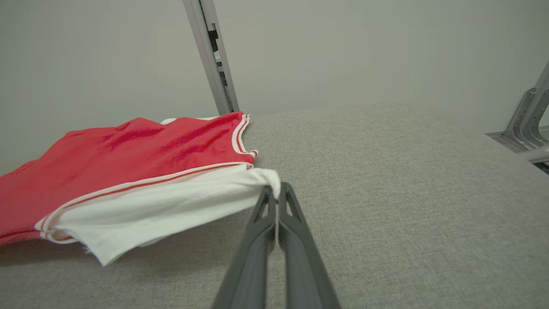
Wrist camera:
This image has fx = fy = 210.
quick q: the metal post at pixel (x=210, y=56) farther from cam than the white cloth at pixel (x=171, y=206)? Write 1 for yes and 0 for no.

1

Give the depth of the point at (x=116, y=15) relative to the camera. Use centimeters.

approximately 49.5 cm

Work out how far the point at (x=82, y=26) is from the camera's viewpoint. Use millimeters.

approximately 499 mm

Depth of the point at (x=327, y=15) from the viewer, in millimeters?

approximately 522 mm

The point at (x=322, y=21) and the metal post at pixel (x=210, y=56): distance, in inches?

approximately 12.1 in

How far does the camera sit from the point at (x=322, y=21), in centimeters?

approximately 53.0 cm

